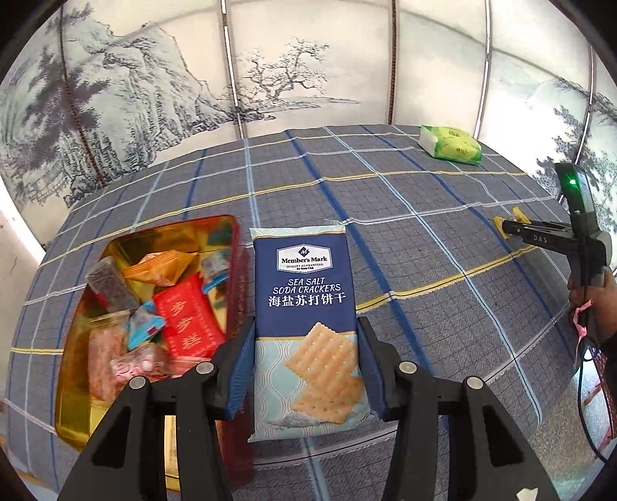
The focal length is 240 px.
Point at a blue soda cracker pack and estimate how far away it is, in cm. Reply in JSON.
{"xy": [309, 387], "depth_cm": 9.4}
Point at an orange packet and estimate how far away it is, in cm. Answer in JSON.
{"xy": [159, 268], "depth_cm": 20.9}
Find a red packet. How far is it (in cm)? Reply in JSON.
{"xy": [191, 333], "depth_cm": 17.8}
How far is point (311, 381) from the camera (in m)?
0.095
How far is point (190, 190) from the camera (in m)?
0.366
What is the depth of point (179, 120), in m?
0.523
